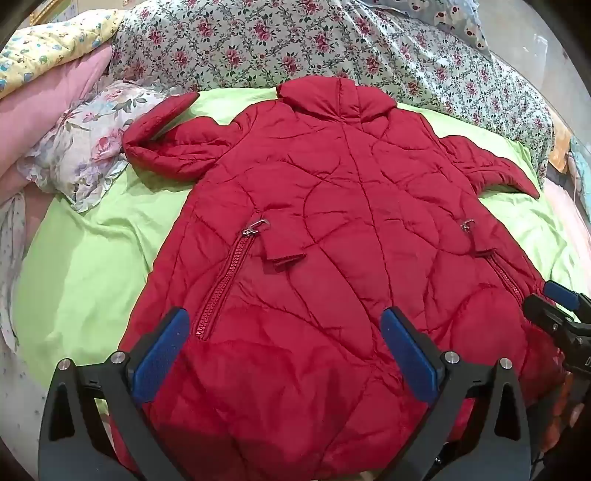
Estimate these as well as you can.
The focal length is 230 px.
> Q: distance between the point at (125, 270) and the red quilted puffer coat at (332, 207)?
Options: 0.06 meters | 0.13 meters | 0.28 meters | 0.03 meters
0.28 meters
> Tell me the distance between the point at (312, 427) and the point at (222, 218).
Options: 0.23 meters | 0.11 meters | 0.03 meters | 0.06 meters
0.23 meters
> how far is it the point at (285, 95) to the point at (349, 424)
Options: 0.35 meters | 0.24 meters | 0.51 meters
0.51 meters
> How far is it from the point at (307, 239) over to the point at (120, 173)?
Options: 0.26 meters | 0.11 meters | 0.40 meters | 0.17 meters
0.40 meters
